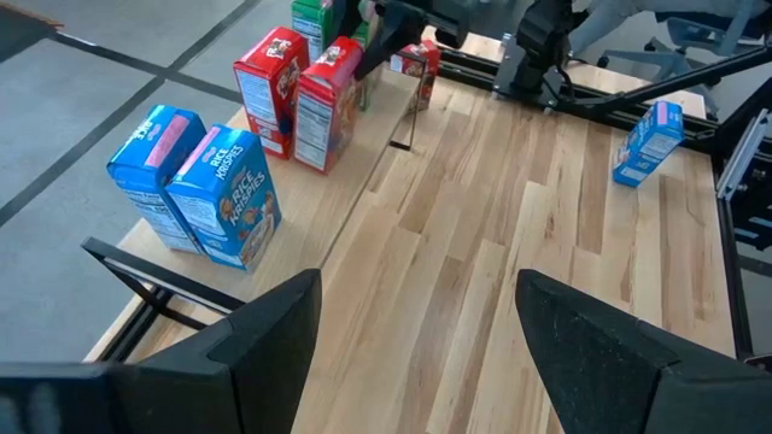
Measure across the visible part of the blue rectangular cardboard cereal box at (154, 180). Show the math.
Actual size ≈ 10.9 cm
Edges: (153, 229), (157, 105)
Size in the image = √((157 - 153)² + (229 - 105)²) = 124 px
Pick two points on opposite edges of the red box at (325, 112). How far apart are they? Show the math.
Actual size ≈ 12.9 cm
Edges: (320, 170), (333, 44)
Size in the image = √((333 - 320)² + (170 - 44)²) = 127 px
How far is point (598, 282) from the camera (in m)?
0.566
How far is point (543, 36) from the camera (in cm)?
65.2
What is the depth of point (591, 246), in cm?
60.0
